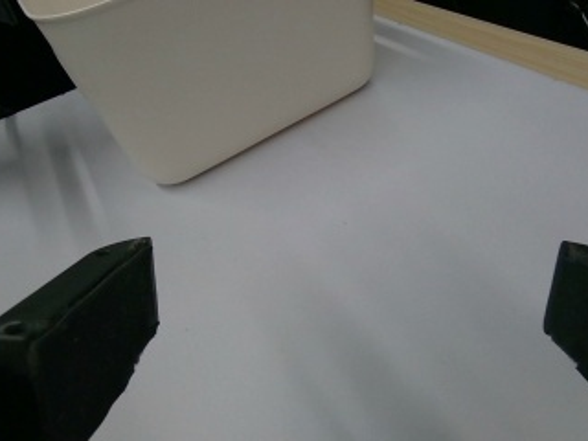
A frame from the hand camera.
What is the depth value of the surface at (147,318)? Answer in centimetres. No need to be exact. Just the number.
9
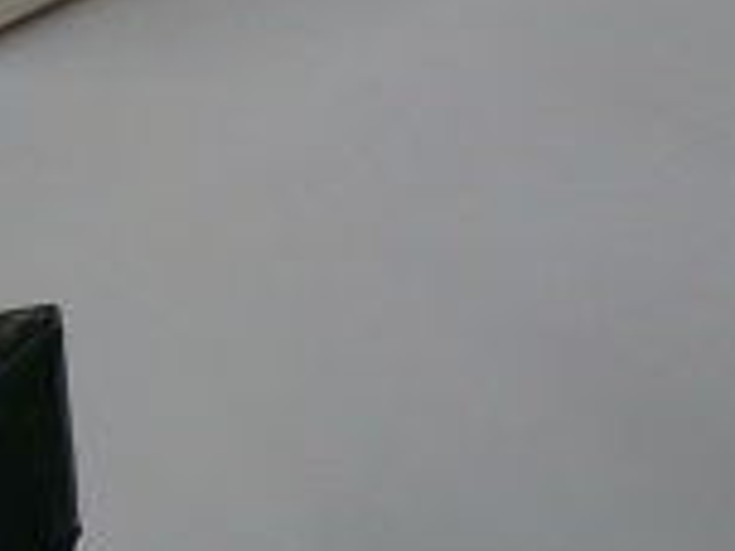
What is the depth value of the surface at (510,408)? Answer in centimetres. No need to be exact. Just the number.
22
